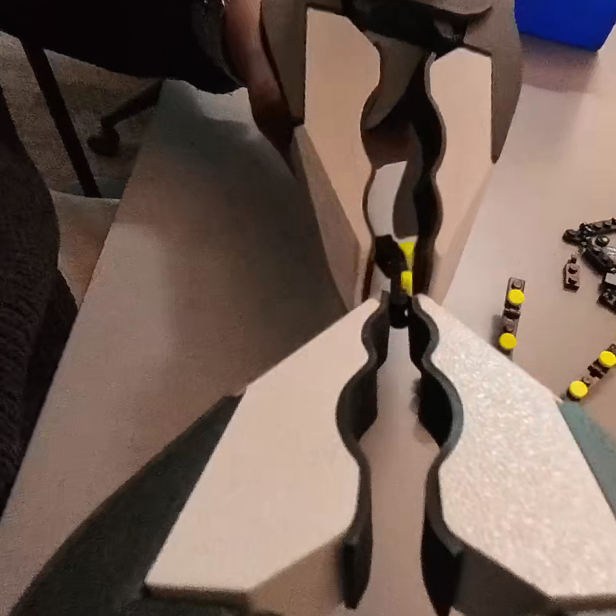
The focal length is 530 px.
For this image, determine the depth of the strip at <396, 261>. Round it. 17cm
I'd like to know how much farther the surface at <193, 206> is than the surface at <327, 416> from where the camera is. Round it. 21cm
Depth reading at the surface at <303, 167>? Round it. 17cm
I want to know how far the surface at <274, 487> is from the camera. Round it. 8cm
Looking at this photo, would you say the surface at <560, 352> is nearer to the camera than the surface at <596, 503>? No
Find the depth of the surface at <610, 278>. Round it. 27cm
